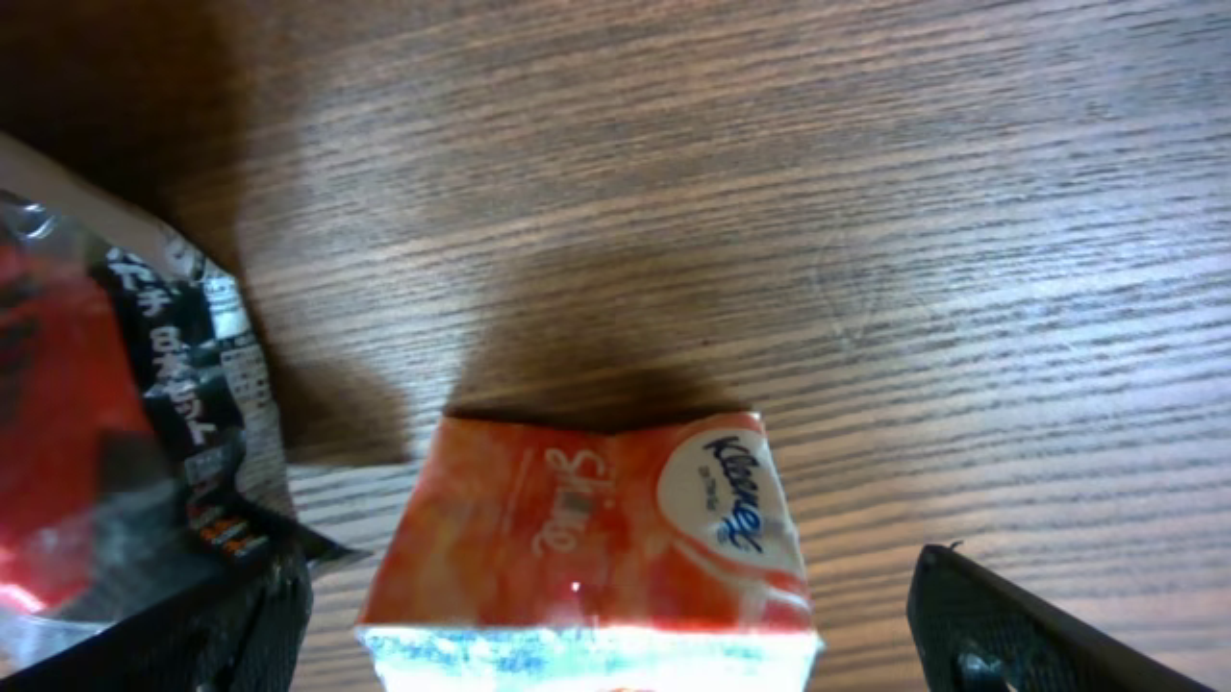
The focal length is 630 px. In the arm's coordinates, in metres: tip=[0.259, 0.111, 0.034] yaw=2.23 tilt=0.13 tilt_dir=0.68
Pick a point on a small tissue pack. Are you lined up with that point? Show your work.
Small tissue pack: at (587, 529)
Going straight down, the gripper lands at: (610, 389)
Offset right in the picture ≈ -0.004 m
Offset up in the picture ≈ -0.008 m
Picture right, in the arm's axes = (cos(yaw), sin(yaw)) = (cos(2.23), sin(2.23)) = (-0.612, 0.790)
Picture up, in the arm's axes = (-sin(yaw), cos(yaw)) = (-0.790, -0.612)
Move = offset right × picture right + offset up × picture up = -0.004 × (-0.612, 0.790) + (-0.008) × (-0.790, -0.612) = (0.009, 0.002) m
New position = tip + move = (0.259, 0.111) + (0.009, 0.002) = (0.268, 0.113) m
Distance to move = √(0.009² + 0.002²) = 0.009 m
Lined up (within 0.02 m)? 0.009 < 0.02, so yes
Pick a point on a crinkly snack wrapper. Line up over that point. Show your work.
Crinkly snack wrapper: at (116, 423)
Going straight down, the gripper lands at: (610, 389)
Offset right in the picture ≈ -0.086 m
Offset up in the picture ≈ 0.010 m (measured in the arm's xy plane; from this camera angle, the point appears below the landing spot)
Picture right, in the arm's axes = (cos(yaw), sin(yaw)) = (cos(2.23), sin(2.23)) = (-0.612, 0.790)
Picture up, in the arm's axes = (-sin(yaw), cos(yaw)) = (-0.790, -0.612)
Move = offset right × picture right + offset up × picture up = -0.086 × (-0.612, 0.790) + 0.010 × (-0.790, -0.612) = (0.045, -0.074) m
New position = tip + move = (0.259, 0.111) + (0.045, -0.074) = (0.304, 0.037) m
Distance to move = √(0.045² + (-0.074)²) = 0.087 m
Already lined up (within 0.02 m)? 0.087 ≥ 0.02, so no
